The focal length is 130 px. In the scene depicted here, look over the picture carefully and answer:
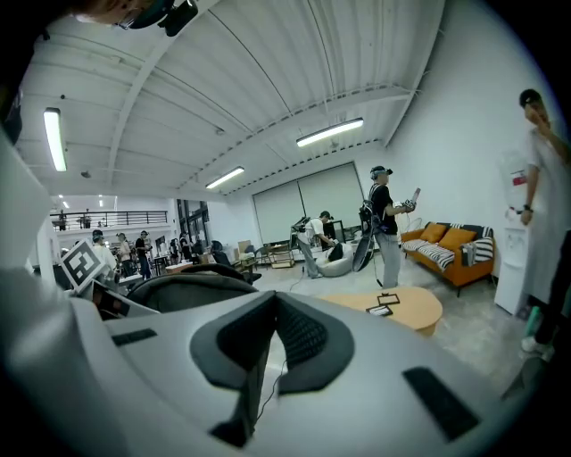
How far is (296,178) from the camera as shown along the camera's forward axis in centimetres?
381.7

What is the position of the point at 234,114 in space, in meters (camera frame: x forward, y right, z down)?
(1.548, -0.652, -1.632)

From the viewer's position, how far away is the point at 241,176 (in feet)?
11.925

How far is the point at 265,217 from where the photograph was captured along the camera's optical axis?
4.504 metres

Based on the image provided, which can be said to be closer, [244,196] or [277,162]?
[277,162]

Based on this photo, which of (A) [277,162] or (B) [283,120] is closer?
(B) [283,120]

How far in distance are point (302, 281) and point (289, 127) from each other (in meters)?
2.745

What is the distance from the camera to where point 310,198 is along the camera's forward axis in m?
3.873

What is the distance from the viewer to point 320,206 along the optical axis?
375.9 cm

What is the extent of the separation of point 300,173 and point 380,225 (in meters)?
2.992

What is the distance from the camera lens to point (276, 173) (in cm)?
403.1

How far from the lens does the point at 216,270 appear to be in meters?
0.291

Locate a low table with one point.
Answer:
[419,312]

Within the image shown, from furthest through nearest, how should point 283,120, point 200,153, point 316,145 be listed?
point 316,145 > point 200,153 > point 283,120

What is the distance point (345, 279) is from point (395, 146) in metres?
3.234

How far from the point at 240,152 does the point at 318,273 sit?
2816mm

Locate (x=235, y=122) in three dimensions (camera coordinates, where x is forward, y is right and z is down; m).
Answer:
(1.712, -0.670, -1.623)

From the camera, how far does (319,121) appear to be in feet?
6.601
